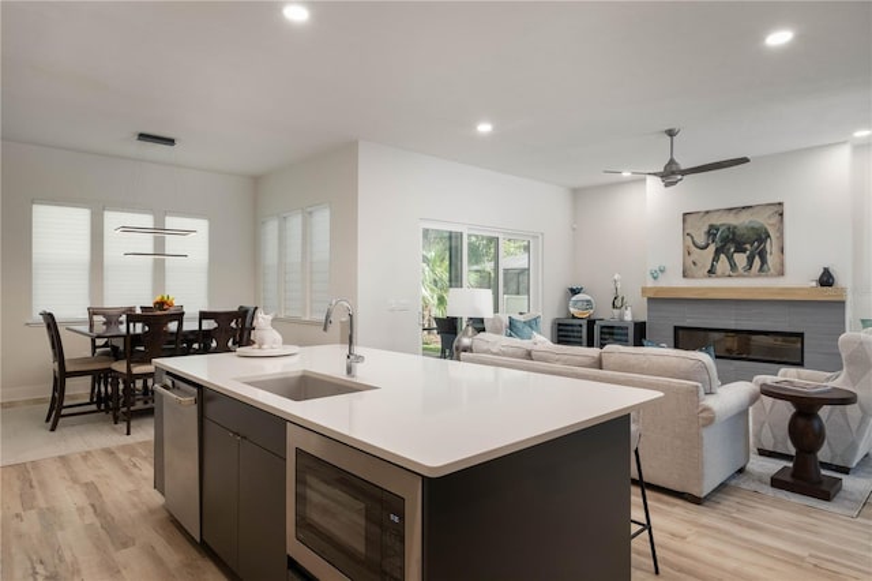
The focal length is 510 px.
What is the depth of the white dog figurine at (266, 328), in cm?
289.5
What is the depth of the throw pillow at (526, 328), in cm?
523.4
